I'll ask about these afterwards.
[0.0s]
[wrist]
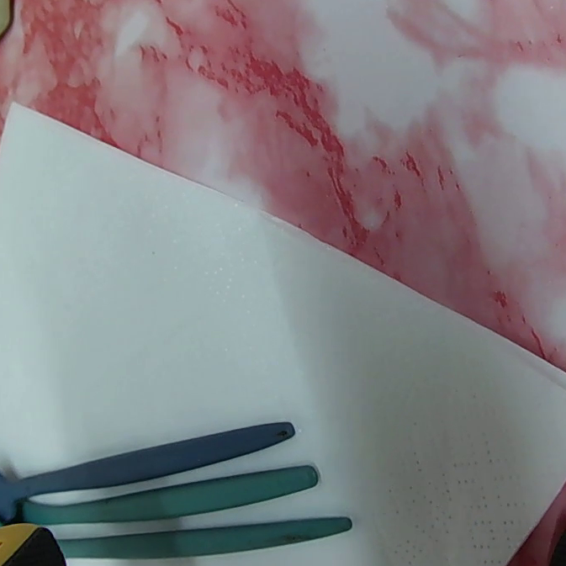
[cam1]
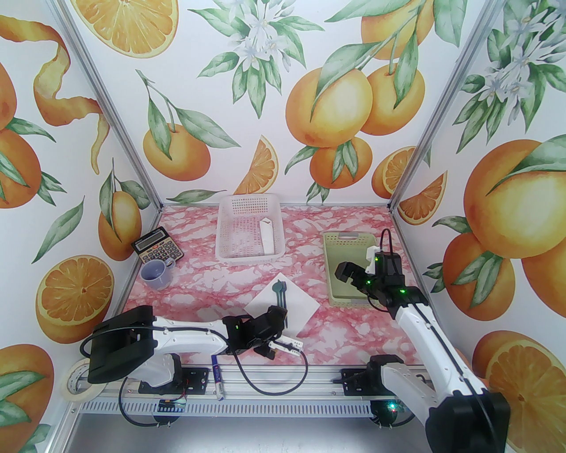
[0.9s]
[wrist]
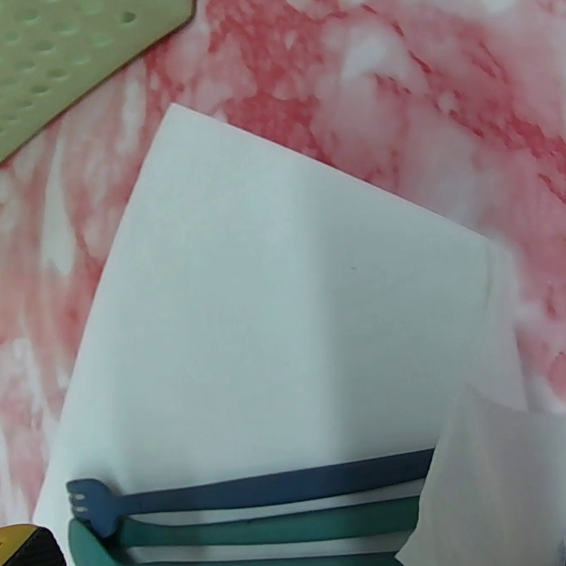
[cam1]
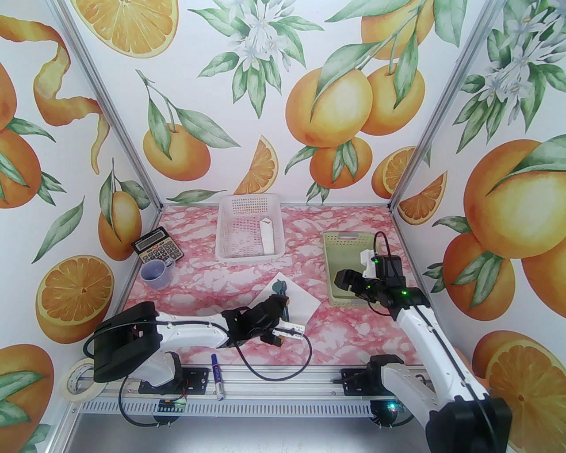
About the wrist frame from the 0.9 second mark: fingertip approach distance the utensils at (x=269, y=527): 4.0 centimeters
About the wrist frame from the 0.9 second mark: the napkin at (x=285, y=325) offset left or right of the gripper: Right by 0.3 centimeters
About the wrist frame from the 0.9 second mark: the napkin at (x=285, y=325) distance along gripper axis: 7.0 centimeters
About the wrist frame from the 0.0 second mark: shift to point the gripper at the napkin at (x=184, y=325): Left by 2.1 centimeters / up by 1.3 centimeters
